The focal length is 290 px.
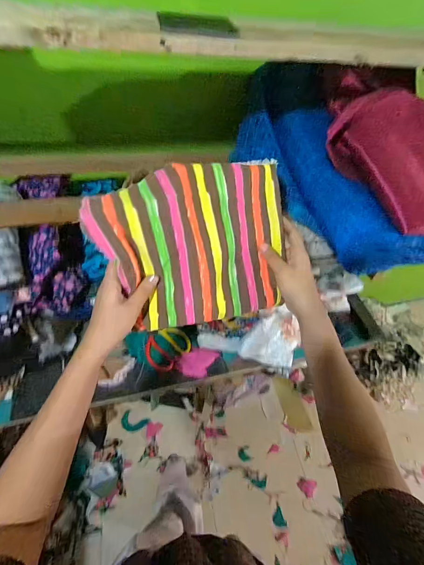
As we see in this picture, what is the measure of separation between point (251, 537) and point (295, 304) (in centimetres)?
109.3

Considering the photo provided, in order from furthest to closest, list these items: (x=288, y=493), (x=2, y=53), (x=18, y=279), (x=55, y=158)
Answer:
(x=288, y=493) → (x=55, y=158) → (x=2, y=53) → (x=18, y=279)

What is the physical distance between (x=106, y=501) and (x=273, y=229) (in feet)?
3.928

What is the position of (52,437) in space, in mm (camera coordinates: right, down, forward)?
(-173, 168, 313)

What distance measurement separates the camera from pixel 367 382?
143.3 centimetres

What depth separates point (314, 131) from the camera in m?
0.559

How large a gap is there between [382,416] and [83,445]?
132.8cm

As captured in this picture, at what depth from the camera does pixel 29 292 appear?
1.642 ft

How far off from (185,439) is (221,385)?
0.850 ft

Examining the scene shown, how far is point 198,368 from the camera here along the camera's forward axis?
781 mm

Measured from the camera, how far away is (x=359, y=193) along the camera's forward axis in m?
0.479

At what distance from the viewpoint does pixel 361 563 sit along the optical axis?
0.278 metres

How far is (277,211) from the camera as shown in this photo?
1.320ft

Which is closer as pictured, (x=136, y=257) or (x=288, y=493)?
(x=136, y=257)

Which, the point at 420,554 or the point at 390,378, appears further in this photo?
the point at 390,378

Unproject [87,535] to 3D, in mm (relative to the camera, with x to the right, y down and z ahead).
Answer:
(-429, 877, 1000)

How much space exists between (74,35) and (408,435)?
171.3cm

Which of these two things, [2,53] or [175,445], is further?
[175,445]

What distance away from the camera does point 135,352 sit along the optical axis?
79.6cm

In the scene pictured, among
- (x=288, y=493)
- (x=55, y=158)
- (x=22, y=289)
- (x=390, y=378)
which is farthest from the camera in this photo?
(x=390, y=378)

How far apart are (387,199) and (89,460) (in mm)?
1300

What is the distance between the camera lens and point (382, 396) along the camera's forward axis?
1.384 metres

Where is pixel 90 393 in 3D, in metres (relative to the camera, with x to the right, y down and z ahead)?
(-0.147, 0.134, 0.350)
